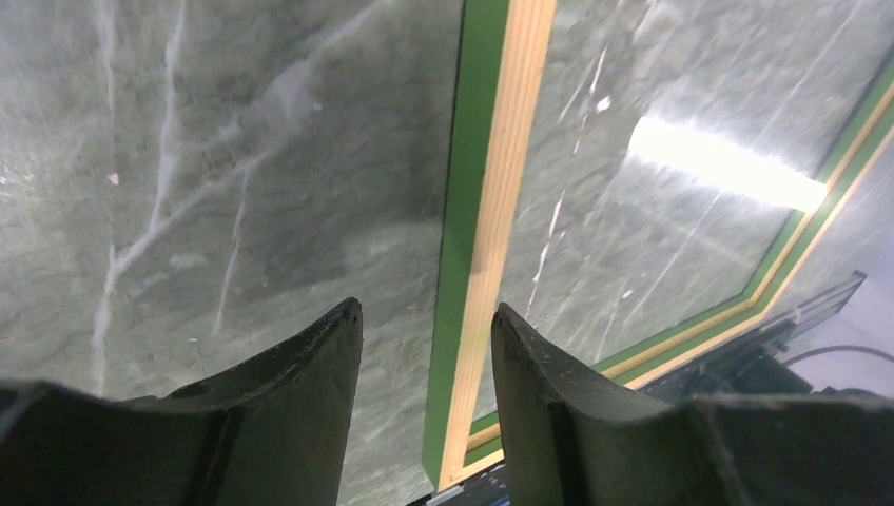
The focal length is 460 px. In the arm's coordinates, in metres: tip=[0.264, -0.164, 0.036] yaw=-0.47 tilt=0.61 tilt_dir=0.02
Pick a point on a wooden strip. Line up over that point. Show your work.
Wooden strip: pixel (529, 21)
Where the gripper would land: (389, 264)
Error right in the image ≈ 0.036 m
Error up in the image ≈ 0.082 m
Image right, in the arm's axes = (cos(yaw), sin(yaw)) = (cos(-0.47), sin(-0.47)) = (0.892, -0.453)
Image up, in the arm's axes = (-sin(yaw), cos(yaw)) = (0.453, 0.892)
Move = error right × image right + error up × image up = 0.036 × (0.892, -0.453) + 0.082 × (0.453, 0.892) = (0.069, 0.057) m
Target = tip + move = (0.264, -0.164) + (0.069, 0.057) = (0.333, -0.107) m
Distance to move = √(0.069² + 0.057²) = 0.089 m
Lined up already (within 0.02 m)? 0.089 ≥ 0.02, so no
